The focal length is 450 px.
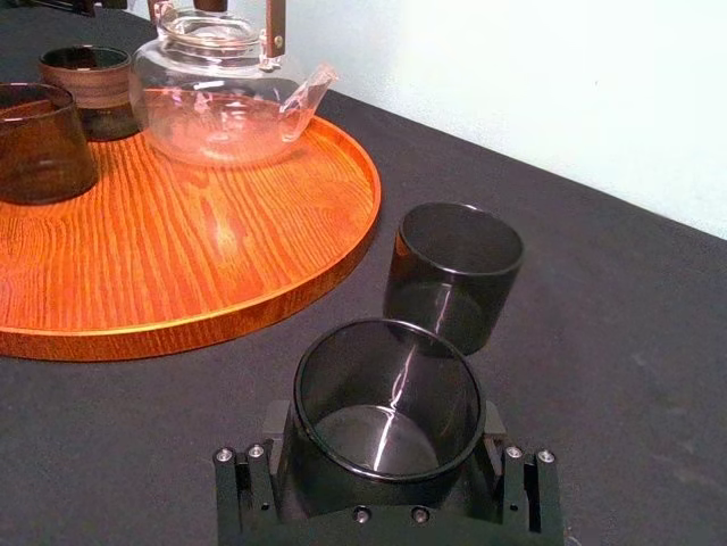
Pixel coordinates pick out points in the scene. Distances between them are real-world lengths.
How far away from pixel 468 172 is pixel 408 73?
0.519 feet

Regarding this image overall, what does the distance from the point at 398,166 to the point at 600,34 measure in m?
0.20

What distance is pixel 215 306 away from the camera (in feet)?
0.80

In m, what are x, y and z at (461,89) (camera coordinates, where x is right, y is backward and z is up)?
(0.100, -0.464, 0.199)

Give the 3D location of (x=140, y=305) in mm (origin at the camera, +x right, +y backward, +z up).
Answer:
(-121, -238, -14)

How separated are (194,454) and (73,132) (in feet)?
0.77

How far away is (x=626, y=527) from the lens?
0.589 ft

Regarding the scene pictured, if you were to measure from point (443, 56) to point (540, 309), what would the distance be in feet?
1.02

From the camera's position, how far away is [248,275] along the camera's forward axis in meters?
0.27

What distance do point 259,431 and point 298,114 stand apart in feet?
0.81

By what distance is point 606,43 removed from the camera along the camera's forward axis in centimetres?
37.0

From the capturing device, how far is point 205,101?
0.32 metres

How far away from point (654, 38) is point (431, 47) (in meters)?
0.20

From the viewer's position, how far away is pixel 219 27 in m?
0.33

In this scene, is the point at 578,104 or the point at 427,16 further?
the point at 427,16

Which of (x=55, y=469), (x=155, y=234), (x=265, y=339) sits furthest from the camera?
(x=155, y=234)

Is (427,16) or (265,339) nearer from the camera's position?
(265,339)

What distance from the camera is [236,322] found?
0.745 ft

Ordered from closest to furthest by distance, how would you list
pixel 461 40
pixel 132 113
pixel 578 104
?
1. pixel 132 113
2. pixel 578 104
3. pixel 461 40

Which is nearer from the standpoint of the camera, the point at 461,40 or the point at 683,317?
the point at 683,317

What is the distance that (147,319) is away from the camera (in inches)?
9.11

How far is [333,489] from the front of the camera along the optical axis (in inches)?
6.07

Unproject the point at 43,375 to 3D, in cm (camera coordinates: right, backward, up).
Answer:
(-14.9, -20.4, -4.4)
